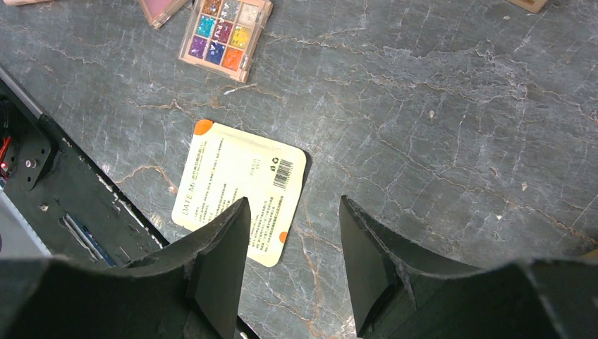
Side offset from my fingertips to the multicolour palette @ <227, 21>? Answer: Left 59 millimetres
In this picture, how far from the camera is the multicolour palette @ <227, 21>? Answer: 263 millimetres
